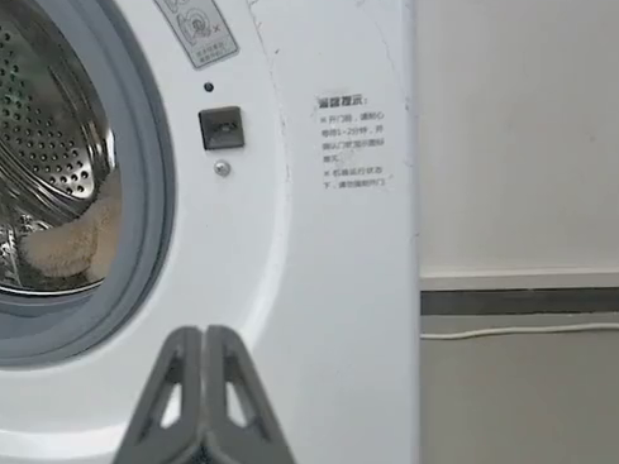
Tell me how far into the scene the point at (184, 60) sits, measured from the camera. Measure in mm. A rough figure will do. Reply in plain English. 320mm.
Which of these two is further from the camera: the point at (284, 291), the point at (424, 424)? Reply in plain English. That's the point at (424, 424).
What's the length of the vector from the point at (505, 374) to the point at (424, 424), in mm? A rough figure will do. Reply in plain English. Just about 137mm.
